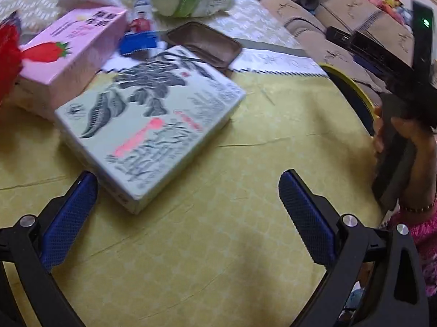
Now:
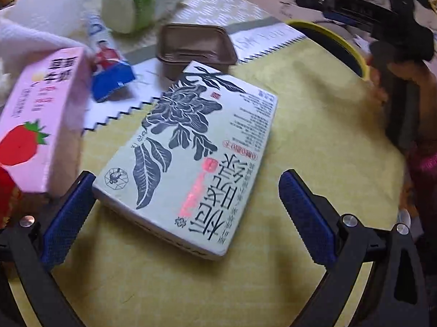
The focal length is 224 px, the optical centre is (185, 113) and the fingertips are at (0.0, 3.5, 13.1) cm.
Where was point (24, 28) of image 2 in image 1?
out of view
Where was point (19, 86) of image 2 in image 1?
[64, 19]
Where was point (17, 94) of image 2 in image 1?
[60, 23]
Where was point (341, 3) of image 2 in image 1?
[356, 43]
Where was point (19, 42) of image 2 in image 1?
out of view
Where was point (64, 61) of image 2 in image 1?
[107, 15]
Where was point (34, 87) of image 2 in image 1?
[75, 23]
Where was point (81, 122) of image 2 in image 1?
[100, 65]
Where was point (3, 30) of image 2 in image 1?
out of view
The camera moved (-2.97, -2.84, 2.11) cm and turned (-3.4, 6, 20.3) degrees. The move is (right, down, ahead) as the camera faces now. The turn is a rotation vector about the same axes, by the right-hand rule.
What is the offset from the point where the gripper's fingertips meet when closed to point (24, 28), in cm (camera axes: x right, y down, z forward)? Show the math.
Same point in image 1: out of view, so can't triangulate
Depth by eye ≈ 12.5 cm
Right of the camera ≈ -12.0 cm
Down from the camera ≈ -6.3 cm
Offset = (right, down, depth) - fingertips = (-12.0, -6.3, 12.5) - (0.0, 3.5, 13.1) = (-12.0, -9.8, -0.6) cm
Between the fingers? no
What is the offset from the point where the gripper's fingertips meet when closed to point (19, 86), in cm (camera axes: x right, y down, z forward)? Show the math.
Same point in image 1: (64, 19)
Lens distortion: too large to triangulate
Depth by eye ≈ 12.6 cm
Right of the camera ≈ -11.8 cm
Down from the camera ≈ -1.9 cm
Offset = (right, down, depth) - fingertips = (-11.8, -1.9, 12.6) - (0.0, 3.5, 13.1) = (-11.8, -5.4, -0.5) cm
Between the fingers? no
